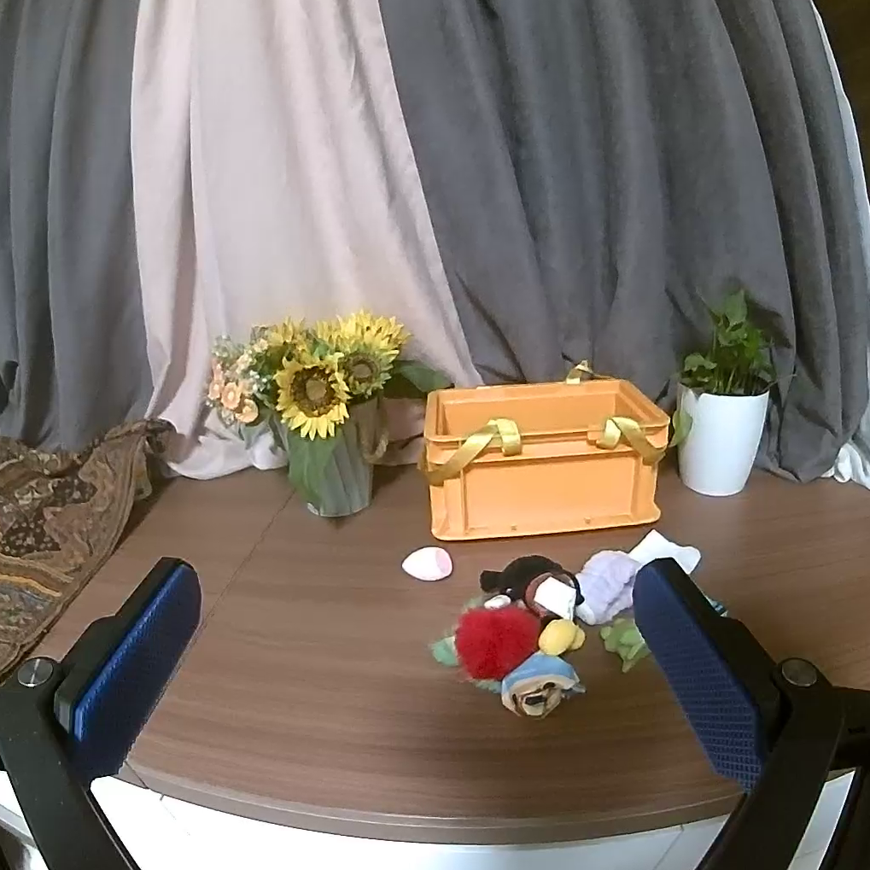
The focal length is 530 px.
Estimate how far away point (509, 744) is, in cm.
35.0
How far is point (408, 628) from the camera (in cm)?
49.5
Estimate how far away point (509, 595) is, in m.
0.459
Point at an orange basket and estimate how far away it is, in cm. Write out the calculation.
Location: (534, 458)
Opposite edges: (421, 468), (667, 443)
Apparent size = √((667 - 421)² + (468 - 443)²) = 247 px
Actual size ≈ 29.2 cm
Distance from the camera = focal length × actual size / apparent size = 530 × 29.2 / 247 = 62.7 cm
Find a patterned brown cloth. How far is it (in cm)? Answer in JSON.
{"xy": [7, 527], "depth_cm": 62.0}
